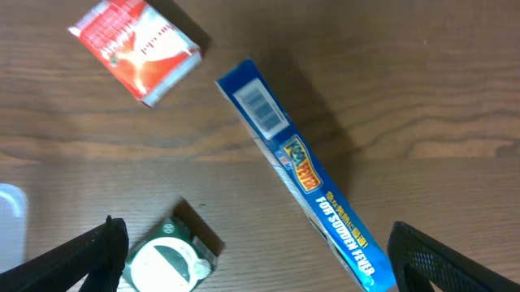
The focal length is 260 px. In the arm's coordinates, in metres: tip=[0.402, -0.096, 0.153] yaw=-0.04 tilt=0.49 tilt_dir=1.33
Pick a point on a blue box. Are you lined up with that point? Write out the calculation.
Blue box: at (358, 251)
Where the gripper would land: (240, 188)
Offset right in the picture ≈ 0.069 m
Offset up in the picture ≈ -0.027 m
Picture right, in the arm's axes = (cos(yaw), sin(yaw)) = (cos(-0.04), sin(-0.04)) = (0.999, -0.040)
Picture up, in the arm's axes = (-sin(yaw), cos(yaw)) = (0.040, 0.999)
Move = offset right × picture right + offset up × picture up = 0.069 × (0.999, -0.040) + (-0.027) × (0.040, 0.999) = (0.068, -0.030) m
Goal = tip + move = (0.402, -0.096) + (0.068, -0.030) = (0.470, -0.126) m
Distance to move = √(0.068² + (-0.030)²) = 0.074 m
Lined up (within 0.02 m)? 0.074 ≥ 0.02, so no
